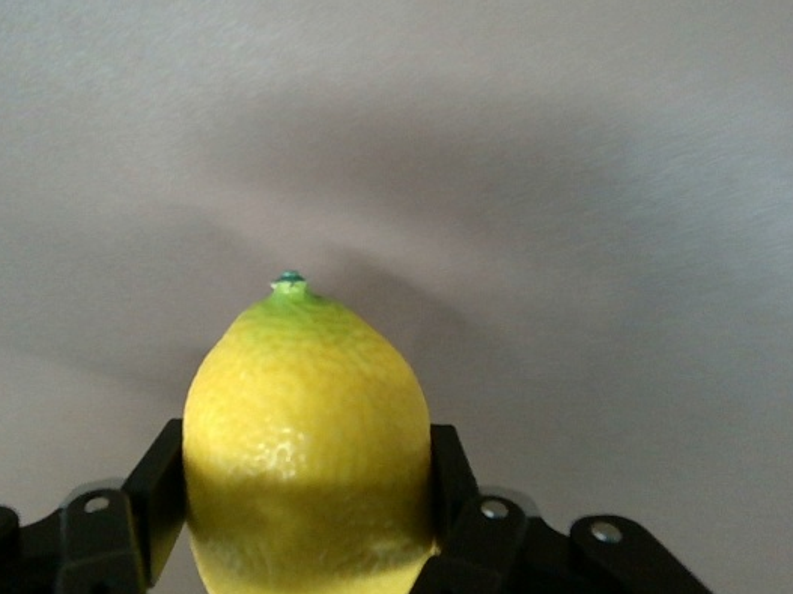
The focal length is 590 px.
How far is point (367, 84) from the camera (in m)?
0.173
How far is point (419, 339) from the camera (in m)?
0.193
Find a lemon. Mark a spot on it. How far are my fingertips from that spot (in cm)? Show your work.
Where the fingertips would meet: pixel (311, 465), depth ≈ 16.4 cm
Lemon: pixel (307, 418), depth ≈ 11.6 cm
Ahead = object depth − fingertip depth = 11.6 − 16.4 = -4.8 cm
Right of the fingertips ≈ 0.2 cm
Down from the fingertips ≈ -2.8 cm
Distance = √(ahead² + right² + down²) = √((-4.8)² + 0.2² + (-2.8)²) = 5.6 cm
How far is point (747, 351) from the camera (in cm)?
19.3
